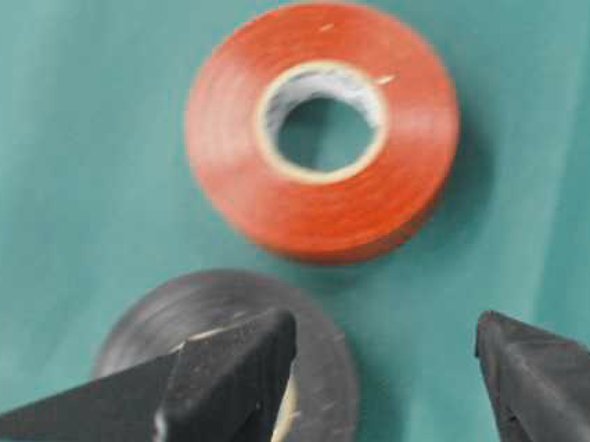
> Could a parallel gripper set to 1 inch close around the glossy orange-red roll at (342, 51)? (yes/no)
no
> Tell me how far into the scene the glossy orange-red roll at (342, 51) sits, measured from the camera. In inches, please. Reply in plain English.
Looking through the camera, the glossy orange-red roll at (342, 51) is about 9.9 inches away.
